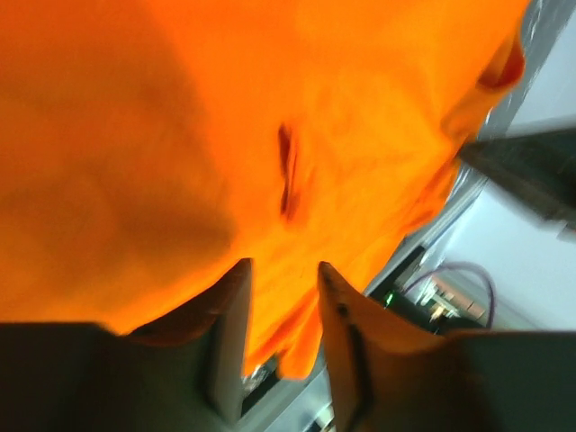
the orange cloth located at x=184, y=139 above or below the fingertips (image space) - above
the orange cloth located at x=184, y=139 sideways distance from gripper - 1 inch left
